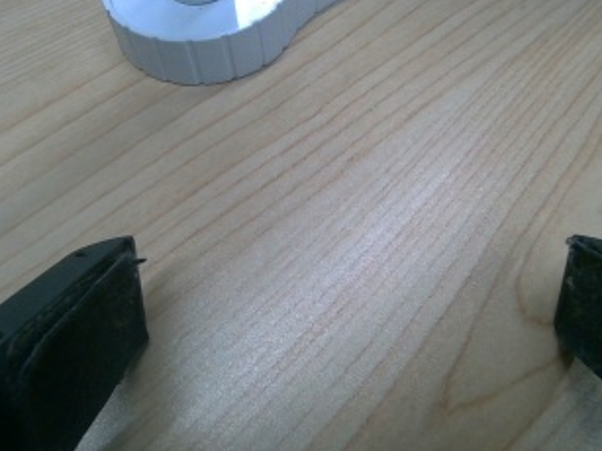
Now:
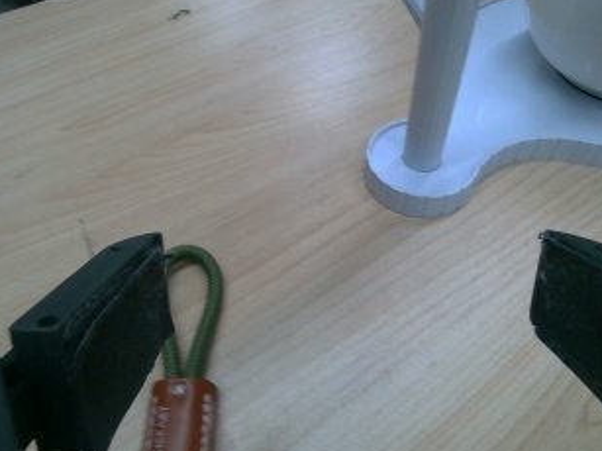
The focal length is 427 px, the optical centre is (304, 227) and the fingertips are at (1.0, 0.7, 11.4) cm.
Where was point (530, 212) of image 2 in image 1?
[382, 61]
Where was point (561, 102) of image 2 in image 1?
out of view
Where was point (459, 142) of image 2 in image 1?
out of view
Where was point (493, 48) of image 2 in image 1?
out of view
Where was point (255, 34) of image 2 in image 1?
out of view
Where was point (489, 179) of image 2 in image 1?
[323, 16]
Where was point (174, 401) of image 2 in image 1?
out of view
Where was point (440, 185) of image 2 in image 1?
[225, 23]
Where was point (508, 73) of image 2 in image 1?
out of view
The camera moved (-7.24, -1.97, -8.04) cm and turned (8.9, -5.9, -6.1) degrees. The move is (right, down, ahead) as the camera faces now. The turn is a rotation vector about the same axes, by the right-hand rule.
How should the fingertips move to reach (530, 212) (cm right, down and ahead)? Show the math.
In image 1: (382, 61)
Lens distortion: small
Corrected for the turn = (382, 61) rotated by (-8.9, 5.9, 6.1) degrees = (437, 141)
Shift in x = 437 - 530 = -93 px
Pixels from centre = 437 - 304 = 133 px
Depth = (focal length * move right - pixels from centre * move ahead) / shift = (427 * (-7.24) - 133 * (-8.04)) / (-93) = (-3091.48 - (-1069.32)) / (-93) = -2022.16 / (-93) = 21.7 cm
Right of the camera = (x - centre x) * depth / focal length = (530 - 304) * 21.7 / 427 = 11.5 cm
Down from the camera = (y - centre y) * depth / focal length = (212 - 227) * 21.7 / 427 = -0.8 cm
Offset = (right, down, depth) - fingertips = (11.5, -0.8, 21.7) - (1.0, 0.7, 11.4) = (10.5, -1.5, 10.3) cm
If I closed now, would that point be between the fingertips? no
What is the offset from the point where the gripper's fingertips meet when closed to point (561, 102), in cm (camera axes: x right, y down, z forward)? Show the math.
In image 1: out of view, so can't triangulate
Depth ~ 24.4 cm
Right of the camera ~ 14.9 cm
Down from the camera ~ -7.2 cm
Offset = (right, down, depth) - fingertips = (14.9, -7.2, 24.4) - (1.0, 0.7, 11.4) = (13.9, -7.9, 13.0) cm
If I closed now, would that point be between the fingertips? no
